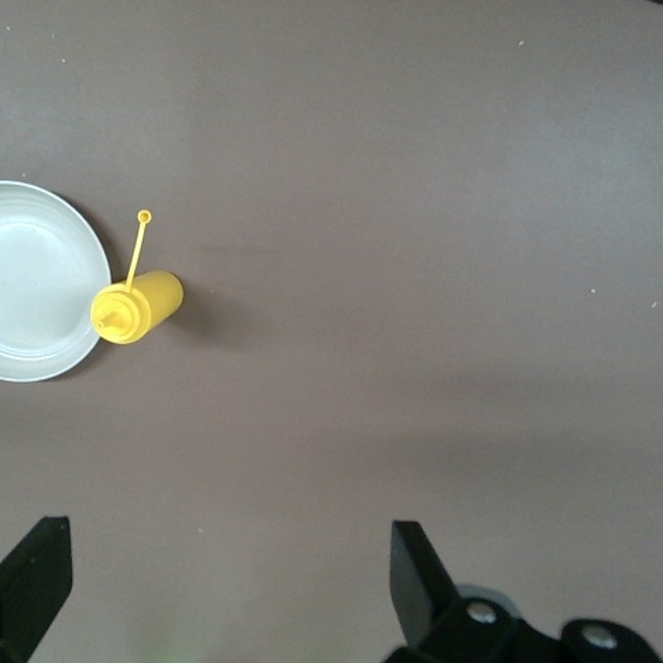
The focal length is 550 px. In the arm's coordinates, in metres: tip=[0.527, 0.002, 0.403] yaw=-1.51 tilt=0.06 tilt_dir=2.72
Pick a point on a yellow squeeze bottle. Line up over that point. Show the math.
Yellow squeeze bottle: pixel (131, 306)
Where the gripper would land: (267, 327)
Gap right in the image ≈ -0.098 m
Gap up in the image ≈ 0.039 m
Image right, in the arm's axes = (cos(yaw), sin(yaw)) = (cos(-1.51), sin(-1.51)) = (0.061, -0.998)
Image up, in the arm's axes = (-sin(yaw), cos(yaw)) = (0.998, 0.061)
Move = gap right · image right + gap up · image up = -0.098 · (0.061, -0.998) + 0.039 · (0.998, 0.061) = (0.033, 0.100) m
Target = tip + move = (0.527, 0.002) + (0.033, 0.100) = (0.560, 0.102) m
Length of the move = √(0.033² + 0.100²) = 0.105 m
Lined up before moving (within 0.02 m)? 0.105 ≥ 0.02, so no
